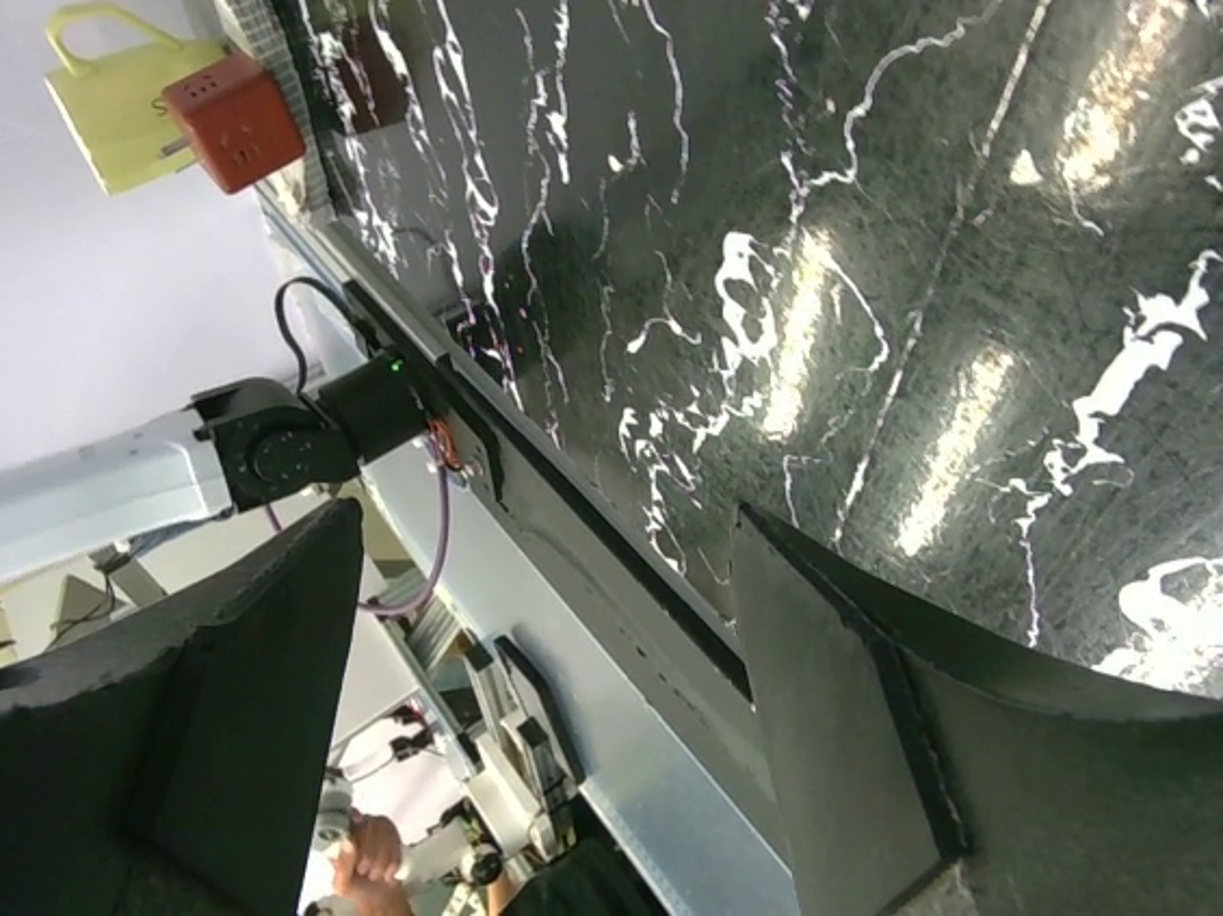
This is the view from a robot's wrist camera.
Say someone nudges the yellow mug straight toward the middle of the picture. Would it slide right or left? right
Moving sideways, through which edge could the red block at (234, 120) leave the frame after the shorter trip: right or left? left
